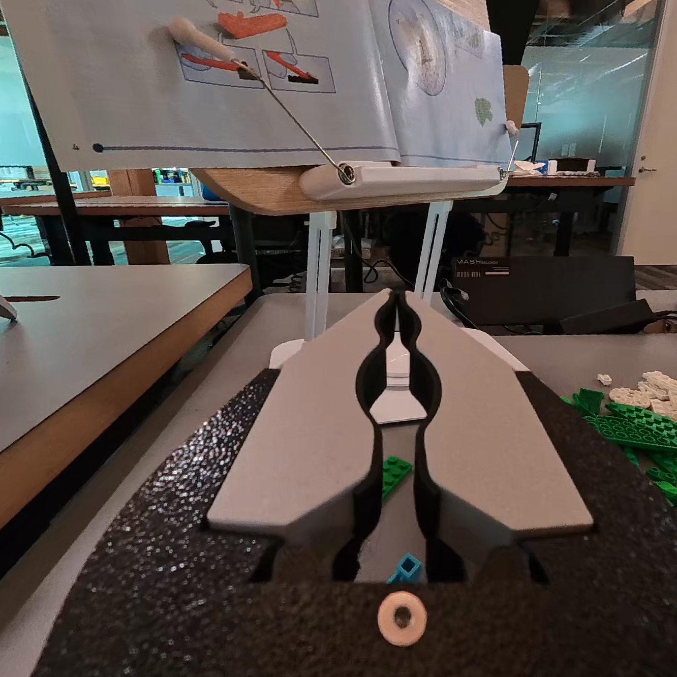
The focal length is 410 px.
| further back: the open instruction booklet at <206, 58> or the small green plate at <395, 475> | The small green plate |
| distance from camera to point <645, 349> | 375mm |
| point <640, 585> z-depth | 51mm |
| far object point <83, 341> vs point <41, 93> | Point <83, 341> |
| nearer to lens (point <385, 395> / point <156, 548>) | Point <156, 548> |
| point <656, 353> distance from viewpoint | 367mm |
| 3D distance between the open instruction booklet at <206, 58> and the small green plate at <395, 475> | 230mm |
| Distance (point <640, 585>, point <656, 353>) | 420mm |
